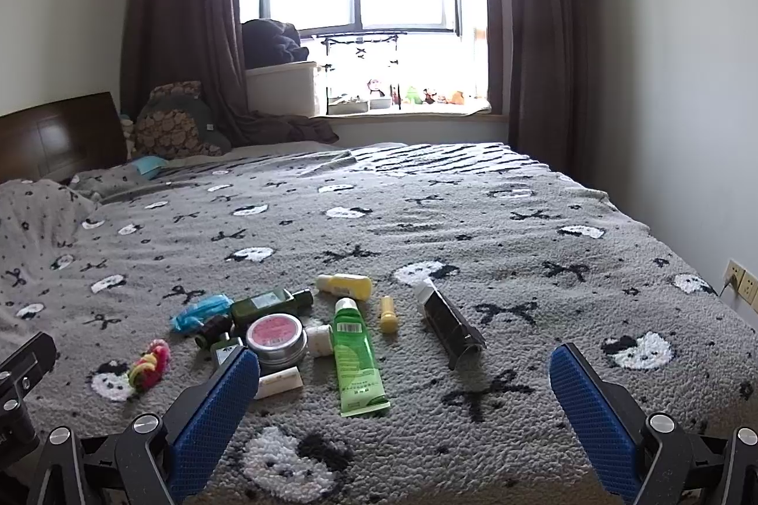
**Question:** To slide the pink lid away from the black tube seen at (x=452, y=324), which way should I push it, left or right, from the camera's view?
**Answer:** left

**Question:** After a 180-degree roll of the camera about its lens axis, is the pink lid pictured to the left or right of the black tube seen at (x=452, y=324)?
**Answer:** right

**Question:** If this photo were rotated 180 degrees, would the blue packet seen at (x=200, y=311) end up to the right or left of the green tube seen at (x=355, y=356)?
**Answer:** right

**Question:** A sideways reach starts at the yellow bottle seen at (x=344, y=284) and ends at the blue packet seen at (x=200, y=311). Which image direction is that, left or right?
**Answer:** left

